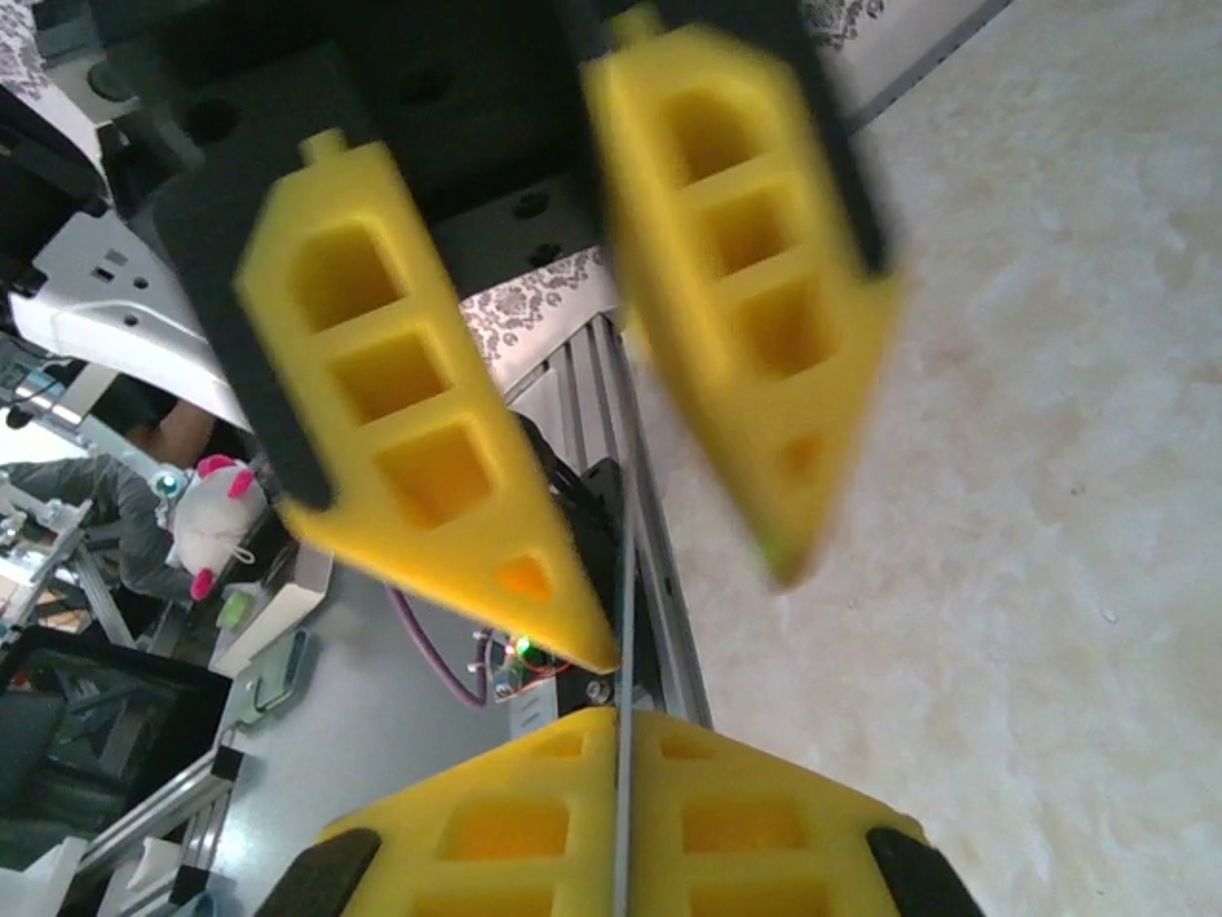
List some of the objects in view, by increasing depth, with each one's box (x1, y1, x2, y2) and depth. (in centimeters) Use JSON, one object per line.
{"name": "green phone", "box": [237, 630, 309, 726], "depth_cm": 74.5}
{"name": "white box", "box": [210, 544, 334, 678], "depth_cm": 76.8}
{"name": "white pink plush toy", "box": [170, 455, 267, 600], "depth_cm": 78.3}

